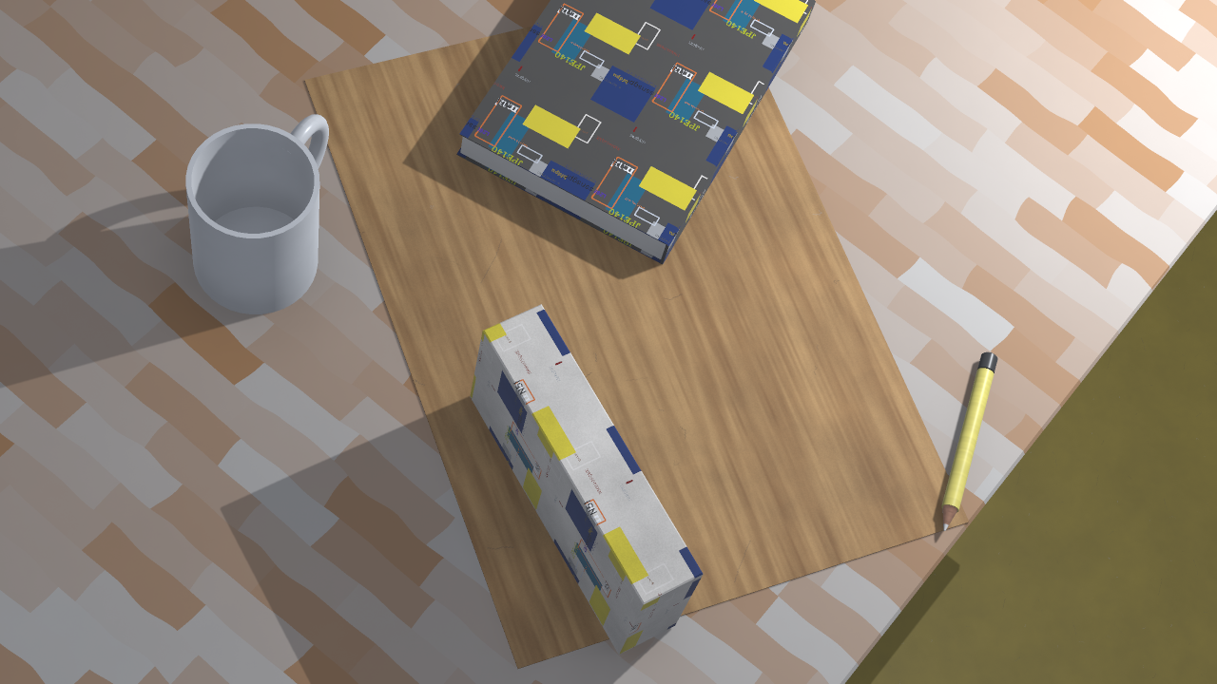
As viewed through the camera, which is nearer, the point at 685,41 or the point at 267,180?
the point at 267,180

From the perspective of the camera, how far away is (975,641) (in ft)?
6.71

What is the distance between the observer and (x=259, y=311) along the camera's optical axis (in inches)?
47.10

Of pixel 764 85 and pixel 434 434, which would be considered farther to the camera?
pixel 764 85

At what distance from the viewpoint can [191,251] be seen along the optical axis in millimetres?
1212

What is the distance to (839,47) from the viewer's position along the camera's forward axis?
1.34m

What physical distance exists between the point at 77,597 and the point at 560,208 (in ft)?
1.21

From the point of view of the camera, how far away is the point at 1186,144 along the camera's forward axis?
1344mm

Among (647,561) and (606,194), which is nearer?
(647,561)

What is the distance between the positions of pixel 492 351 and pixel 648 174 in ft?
0.63

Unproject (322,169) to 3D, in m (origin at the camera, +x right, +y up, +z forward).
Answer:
(-0.174, 0.105, 1.247)

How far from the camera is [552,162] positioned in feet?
4.07

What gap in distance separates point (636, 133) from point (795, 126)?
0.11 m

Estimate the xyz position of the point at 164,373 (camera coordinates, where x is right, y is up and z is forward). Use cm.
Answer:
(-25.5, -1.8, 117.6)

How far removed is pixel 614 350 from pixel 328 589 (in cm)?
22.4

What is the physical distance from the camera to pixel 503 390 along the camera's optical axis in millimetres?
1127

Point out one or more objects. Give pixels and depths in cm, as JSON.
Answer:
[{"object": "box", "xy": [582, 480], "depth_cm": 108.4}, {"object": "pen", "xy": [968, 437], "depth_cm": 121.7}]

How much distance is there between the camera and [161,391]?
117.1 cm
